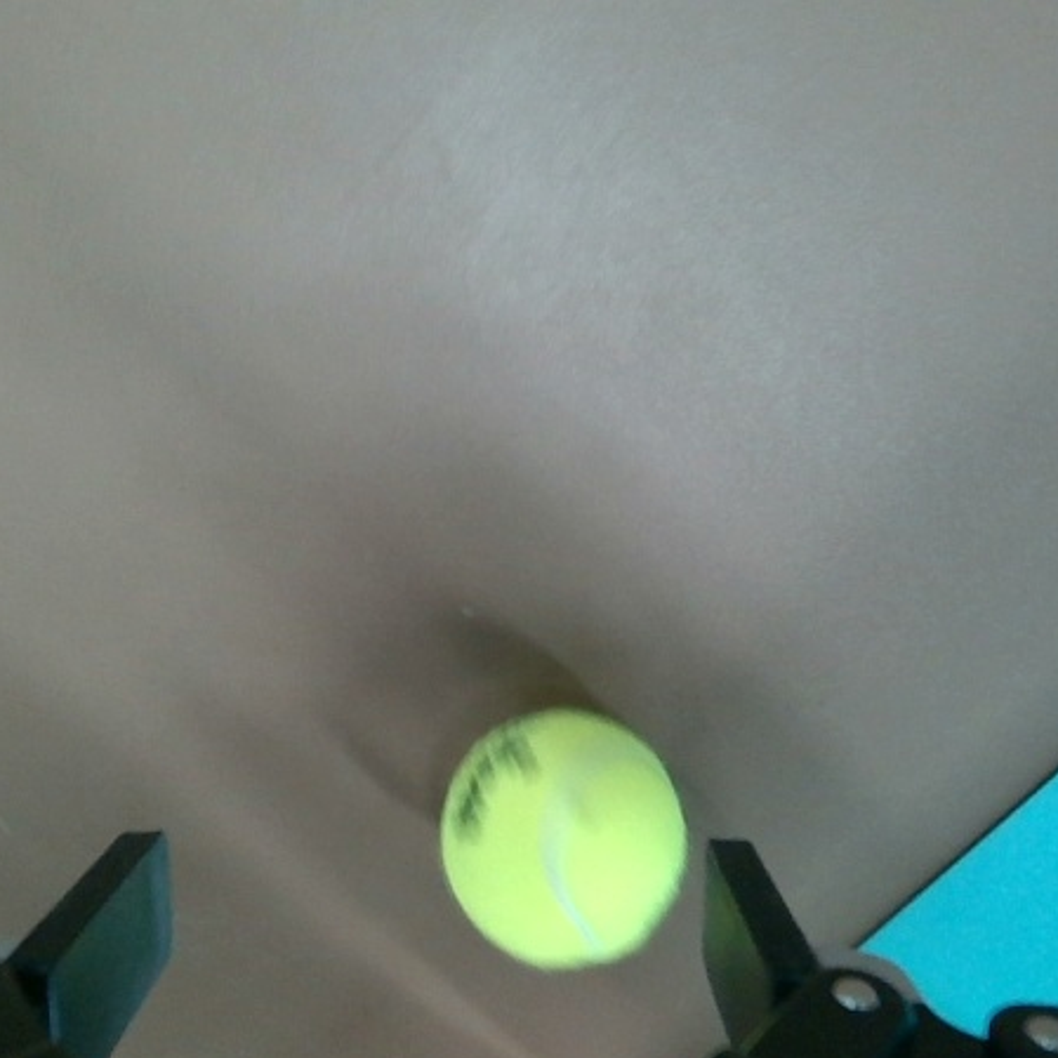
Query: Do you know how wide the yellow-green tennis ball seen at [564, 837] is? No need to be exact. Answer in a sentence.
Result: The yellow-green tennis ball seen at [564, 837] is roughly 6cm across.
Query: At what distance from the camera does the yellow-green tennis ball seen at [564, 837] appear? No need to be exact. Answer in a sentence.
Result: The distance between the lens and the yellow-green tennis ball seen at [564, 837] is 23cm.
